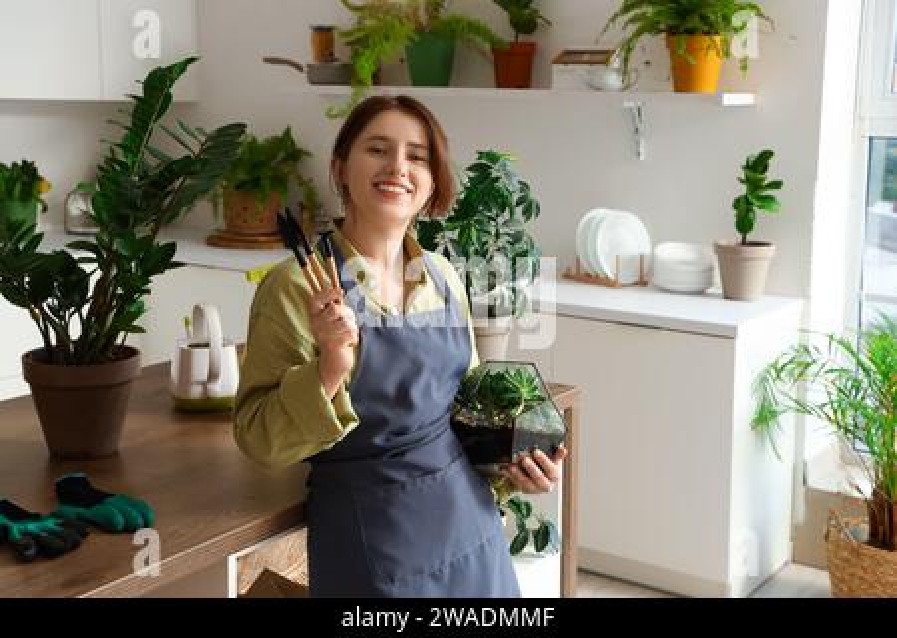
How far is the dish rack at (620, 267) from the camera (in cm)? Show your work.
Edge pixels: (562, 275), (648, 270)
True size ≈ 25.9 cm
Size in the image = sqrt((648 - 562)^2 + (275 - 270)^2) = 86 px
Focal length ≈ 1270 px
Distance = focal length * true size / size in the image = 1270 * 25.9 / 86 = 382.5 cm
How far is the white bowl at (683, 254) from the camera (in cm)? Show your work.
Edge pixels: (653, 253), (713, 256)
True size ≈ 17.8 cm
Size in the image = sqrt((713 - 653)^2 + (256 - 253)^2) = 60 px
Distance = focal length * true size / size in the image = 1270 * 17.8 / 60 = 376.8 cm
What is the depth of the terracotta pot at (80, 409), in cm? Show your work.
Edge pixels: (22, 370), (140, 370)
True size ≈ 18.4 cm
Size in the image = 140 - 22 = 118 px
Distance = focal length * true size / size in the image = 1270 * 18.4 / 118 = 198.0 cm
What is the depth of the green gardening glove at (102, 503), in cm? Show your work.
Edge pixels: (54, 489), (155, 523)
True size ≈ 14.4 cm
Size in the image = sqrt((155 - 54)^2 + (523 - 489)^2) = 107 px
Distance = focal length * true size / size in the image = 1270 * 14.4 / 107 = 170.9 cm
